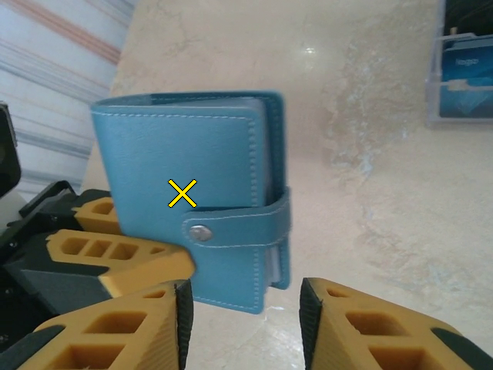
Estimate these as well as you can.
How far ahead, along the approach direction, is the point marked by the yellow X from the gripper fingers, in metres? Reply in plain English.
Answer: In the pointing direction, the distance still to close between the jaws and the point marked by the yellow X is 0.042 m.
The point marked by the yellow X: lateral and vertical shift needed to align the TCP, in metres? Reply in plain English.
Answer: For a straight-on approach to the point marked by the yellow X, shift the end effector 0.027 m to the left and 0.012 m up.
